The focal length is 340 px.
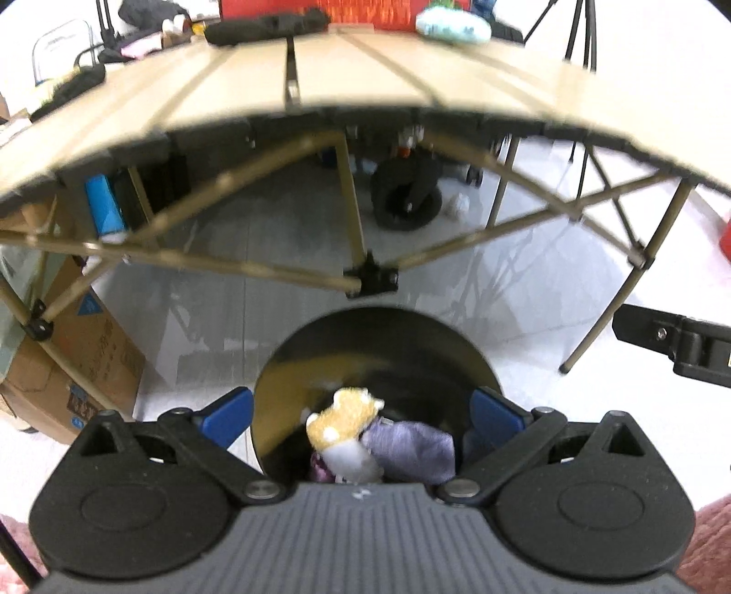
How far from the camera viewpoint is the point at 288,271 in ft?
0.901

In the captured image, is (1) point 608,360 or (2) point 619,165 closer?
(1) point 608,360

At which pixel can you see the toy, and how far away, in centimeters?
(345, 414), 42.3 centimeters

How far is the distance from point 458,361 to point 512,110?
0.843ft

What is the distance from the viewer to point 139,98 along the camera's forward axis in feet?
0.478

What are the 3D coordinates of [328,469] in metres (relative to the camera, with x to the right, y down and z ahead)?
(-0.046, 0.217, 0.414)

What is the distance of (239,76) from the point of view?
15.1 cm

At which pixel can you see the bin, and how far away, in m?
[320, 361], 0.380 m

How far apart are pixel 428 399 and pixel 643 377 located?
1.947 feet

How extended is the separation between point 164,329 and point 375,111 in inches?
26.86

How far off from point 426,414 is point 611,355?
0.522 meters

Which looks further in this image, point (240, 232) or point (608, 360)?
point (240, 232)

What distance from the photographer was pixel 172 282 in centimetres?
71.6

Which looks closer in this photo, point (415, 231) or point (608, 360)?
point (608, 360)

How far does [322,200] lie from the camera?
91.7 centimetres

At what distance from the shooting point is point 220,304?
68.0cm

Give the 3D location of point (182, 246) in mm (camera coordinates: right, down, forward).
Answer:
(-470, -155, 790)

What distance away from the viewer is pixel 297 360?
1.115 ft

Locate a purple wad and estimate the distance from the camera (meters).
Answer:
(411,446), 0.394 meters

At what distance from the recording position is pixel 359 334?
363mm
